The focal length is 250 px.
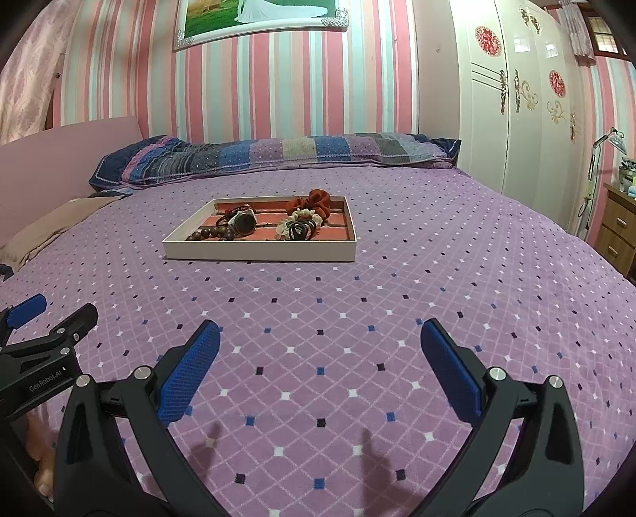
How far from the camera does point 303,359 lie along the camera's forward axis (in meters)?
0.207

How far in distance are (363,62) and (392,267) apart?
1.766 metres

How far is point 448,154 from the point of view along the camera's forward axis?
1154 mm

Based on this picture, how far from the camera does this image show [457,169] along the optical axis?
3.758 feet

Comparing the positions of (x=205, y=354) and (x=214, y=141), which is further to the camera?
(x=214, y=141)

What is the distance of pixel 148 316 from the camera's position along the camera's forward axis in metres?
0.248

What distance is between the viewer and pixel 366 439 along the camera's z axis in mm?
134

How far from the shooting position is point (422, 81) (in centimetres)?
136.5

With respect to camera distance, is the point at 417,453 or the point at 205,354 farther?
the point at 417,453

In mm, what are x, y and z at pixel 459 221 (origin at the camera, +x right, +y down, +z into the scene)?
(328, -74, 496)

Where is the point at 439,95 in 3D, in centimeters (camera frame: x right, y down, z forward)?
(78.7, -101.5, 119.9)

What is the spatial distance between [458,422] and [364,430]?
7.4 centimetres

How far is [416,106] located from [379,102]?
305 mm

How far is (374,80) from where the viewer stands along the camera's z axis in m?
1.446

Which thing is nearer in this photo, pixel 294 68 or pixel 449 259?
pixel 449 259

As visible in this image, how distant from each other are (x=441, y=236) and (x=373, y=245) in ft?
0.479

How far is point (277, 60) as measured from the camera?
136.0cm

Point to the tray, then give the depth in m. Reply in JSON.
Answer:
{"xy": [258, 251], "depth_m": 0.366}
